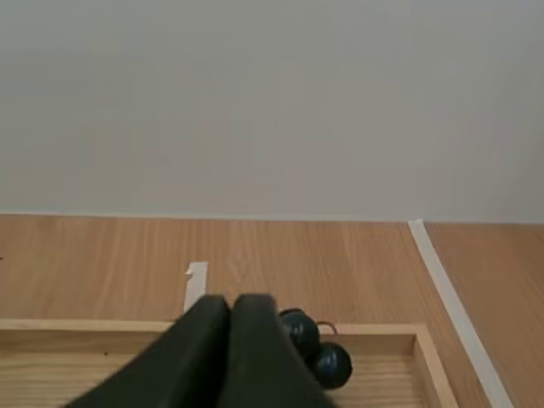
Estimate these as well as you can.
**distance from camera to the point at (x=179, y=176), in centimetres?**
~48.7 centimetres.

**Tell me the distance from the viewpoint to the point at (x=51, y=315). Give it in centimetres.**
~39.5 centimetres.

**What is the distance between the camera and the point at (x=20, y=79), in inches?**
~17.5 inches.

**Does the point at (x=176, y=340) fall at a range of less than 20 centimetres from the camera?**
Yes.

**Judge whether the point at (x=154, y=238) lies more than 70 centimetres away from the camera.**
No.

